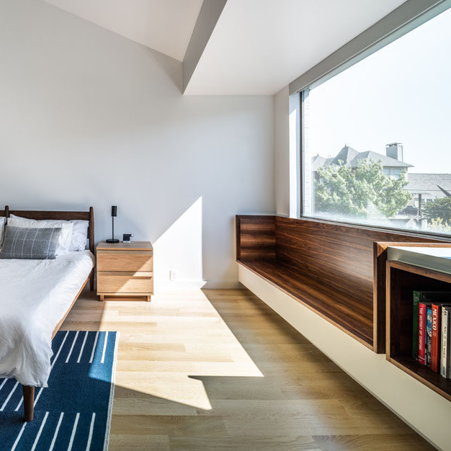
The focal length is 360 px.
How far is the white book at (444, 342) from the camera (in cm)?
141.4
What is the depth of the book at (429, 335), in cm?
149.8
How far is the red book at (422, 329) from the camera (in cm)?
152.8
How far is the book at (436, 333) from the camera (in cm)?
146.3
